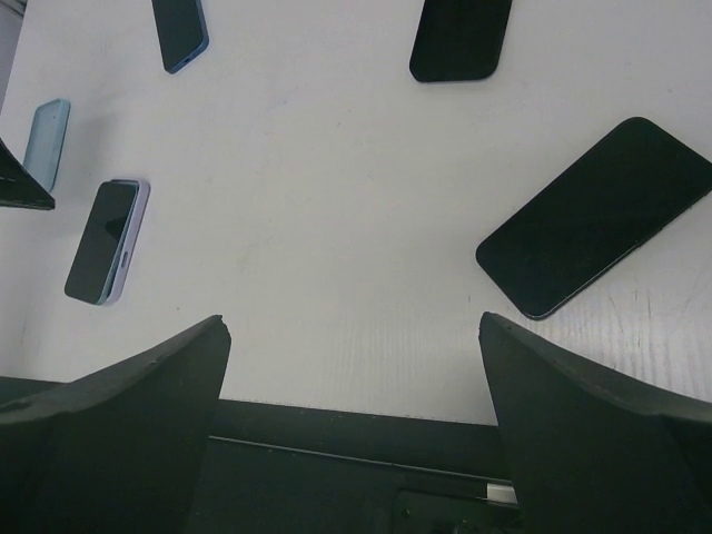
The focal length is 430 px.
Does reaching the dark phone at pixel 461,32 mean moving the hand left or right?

Going by the photo, right.

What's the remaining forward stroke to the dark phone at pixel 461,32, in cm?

About 31.1 centimeters.

